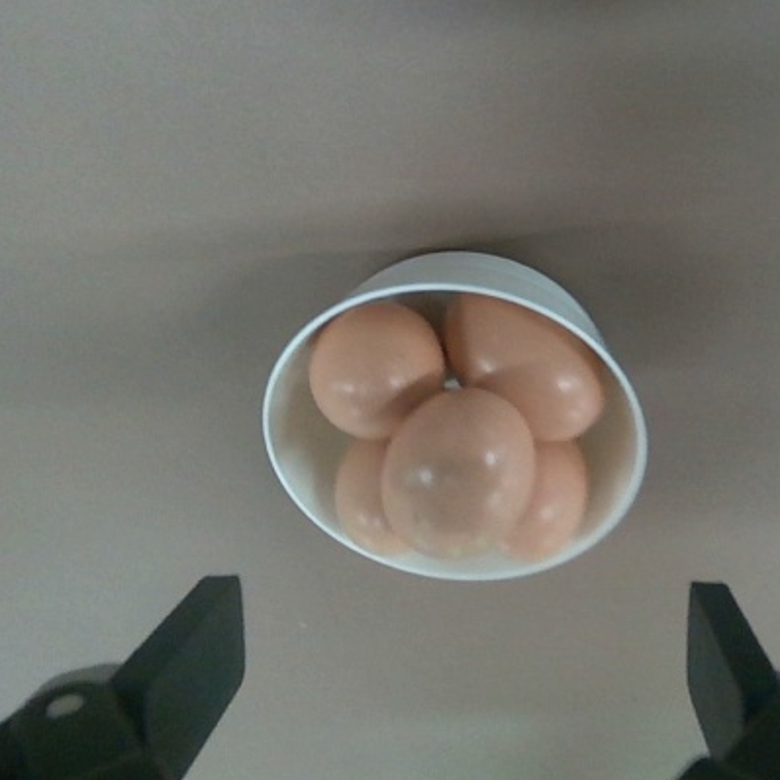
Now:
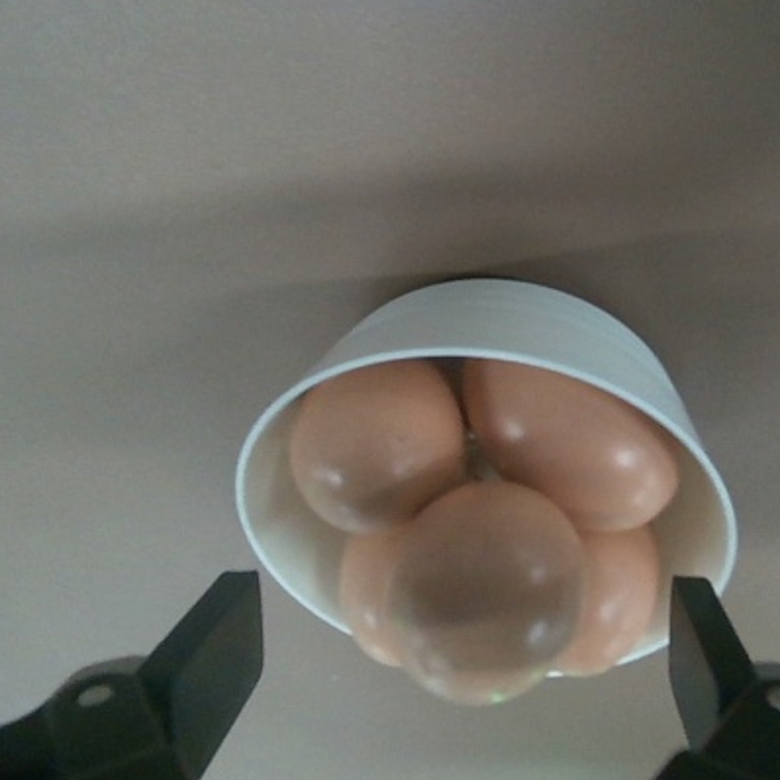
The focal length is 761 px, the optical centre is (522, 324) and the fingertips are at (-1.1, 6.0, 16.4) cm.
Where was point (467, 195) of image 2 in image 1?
[452, 186]
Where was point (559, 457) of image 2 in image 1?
[517, 373]
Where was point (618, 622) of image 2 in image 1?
[554, 522]
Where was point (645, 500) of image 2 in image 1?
[579, 416]
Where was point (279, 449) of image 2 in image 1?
[295, 380]
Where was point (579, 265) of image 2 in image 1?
[534, 245]
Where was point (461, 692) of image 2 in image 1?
[438, 546]
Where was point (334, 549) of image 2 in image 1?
[330, 470]
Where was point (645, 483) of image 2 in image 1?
[580, 403]
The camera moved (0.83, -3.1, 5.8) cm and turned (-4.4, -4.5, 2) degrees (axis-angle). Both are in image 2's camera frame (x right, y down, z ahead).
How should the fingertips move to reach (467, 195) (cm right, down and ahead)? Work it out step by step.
Match in image 1: (452, 186)
Lens distortion: small
With the camera's turn undone = (452, 186) rotated by (4.4, 4.5, -2) degrees = (505, 127)
Parallax in y = 127 - 195 = -68 px
Pixels from centre = 127 - 324 = -197 px
Depth = (focal length * move down - pixels from centre * move ahead) / parallax = (761 * (-3.1) - (-197) * 5.8) / (-68) = (-2359.1 - (-1142.6)) / (-68) = -1216.5 / (-68) = 17.9 cm
Right of the camera = (x - centre x) * depth / focal length = (467 - 522) * 17.9 / 761 = -1.3 cm
Down from the camera = (y - centre y) * depth / focal length = (195 - 324) * 17.9 / 761 = -3.0 cm
Offset = (right, down, depth) - fingertips = (-1.3, -3.0, 17.9) - (-1.1, 6.0, 16.4) = (-0.2, -9.0, 1.5) cm
Would the fingertips close on that exact spot? no
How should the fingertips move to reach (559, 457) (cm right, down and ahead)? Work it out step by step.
Match in image 1: (517, 373)
Lens distortion: small
With the camera's turn undone = (517, 373) rotated by (4.4, 4.5, -2) degrees = (578, 314)
Parallax in y = 314 - 457 = -143 px
Pixels from centre = 314 - 324 = -10 px
Depth = (focal length * move down - pixels from centre * move ahead) / parallax = (761 * (-3.1) - (-10) * 5.8) / (-143) = (-2359.1 - (-58)) / (-143) = -2301.1 / (-143) = 16.1 cm
Right of the camera = (x - centre x) * depth / focal length = (559 - 522) * 16.1 / 761 = 0.8 cm
Down from the camera = (y - centre y) * depth / focal length = (457 - 324) * 16.1 / 761 = 2.8 cm
Offset = (right, down, depth) - fingertips = (0.8, 2.8, 16.1) - (-1.1, 6.0, 16.4) = (1.9, -3.2, -0.3) cm
Would the fingertips close on that exact spot? no
